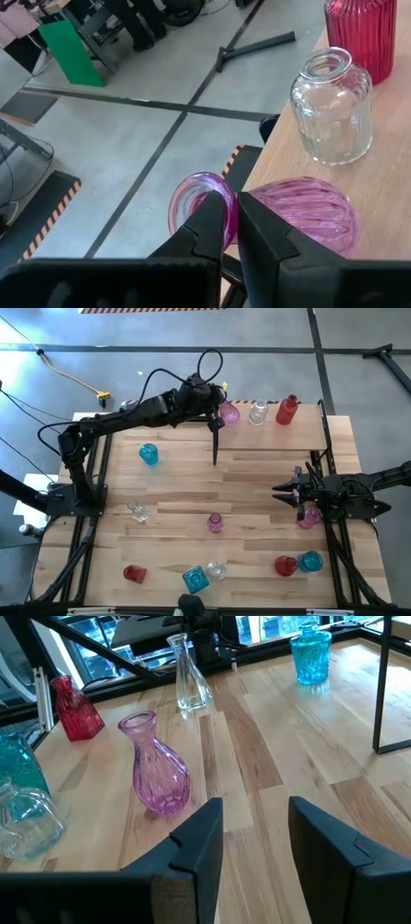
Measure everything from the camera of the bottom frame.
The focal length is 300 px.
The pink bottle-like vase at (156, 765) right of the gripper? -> nope
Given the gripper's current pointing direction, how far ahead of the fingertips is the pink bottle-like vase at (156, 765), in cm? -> 18.5 cm
